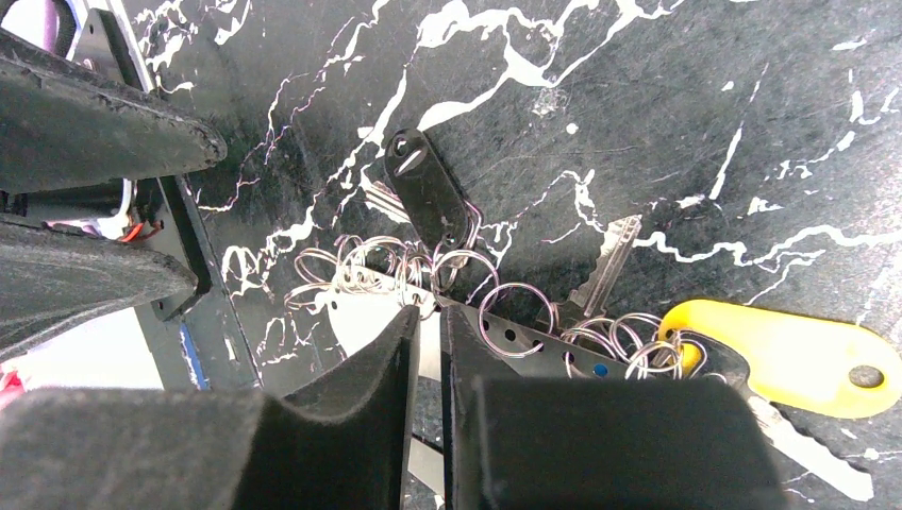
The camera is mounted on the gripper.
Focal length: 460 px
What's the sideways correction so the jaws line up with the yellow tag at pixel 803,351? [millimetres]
90 millimetres to the right.
